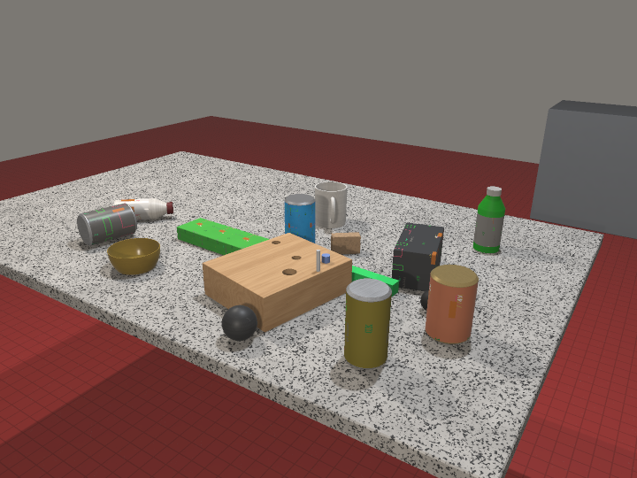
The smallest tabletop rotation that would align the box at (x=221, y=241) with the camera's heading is 54°.
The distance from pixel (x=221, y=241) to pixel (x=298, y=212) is 18.1 cm.
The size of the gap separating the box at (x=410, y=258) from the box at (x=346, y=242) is 9.3 cm.
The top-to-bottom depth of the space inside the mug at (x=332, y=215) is 8.6 cm.
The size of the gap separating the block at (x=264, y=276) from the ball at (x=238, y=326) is 1.1 cm.
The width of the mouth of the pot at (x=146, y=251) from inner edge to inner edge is 10.0 cm.
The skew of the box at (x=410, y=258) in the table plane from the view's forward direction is 18°.
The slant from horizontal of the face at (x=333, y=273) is 90°.
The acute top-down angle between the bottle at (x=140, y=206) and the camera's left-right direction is 10°.
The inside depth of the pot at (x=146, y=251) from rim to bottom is 3.5 cm.
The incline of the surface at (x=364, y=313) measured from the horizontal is 90°.
